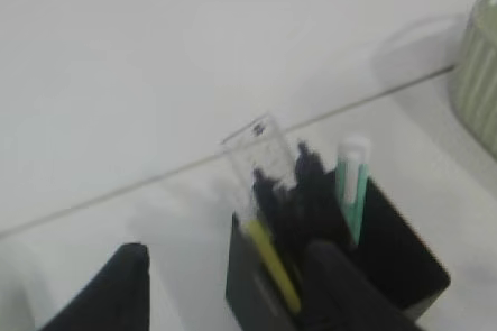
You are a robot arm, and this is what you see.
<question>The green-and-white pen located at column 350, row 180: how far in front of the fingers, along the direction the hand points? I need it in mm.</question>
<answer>Something like 142 mm.</answer>
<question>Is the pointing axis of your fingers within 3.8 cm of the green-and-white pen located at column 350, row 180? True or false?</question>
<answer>False</answer>
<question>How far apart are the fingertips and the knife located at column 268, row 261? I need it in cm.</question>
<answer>roughly 13.6 cm</answer>
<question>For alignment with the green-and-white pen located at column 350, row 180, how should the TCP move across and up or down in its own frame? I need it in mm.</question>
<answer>You'd move 62 mm to the right and 39 mm down.</answer>
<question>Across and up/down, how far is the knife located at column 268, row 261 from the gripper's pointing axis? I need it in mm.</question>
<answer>The in-plane displacement from the gripper axis to the knife located at column 268, row 261 amounts to 21 mm to the right and 68 mm down.</answer>
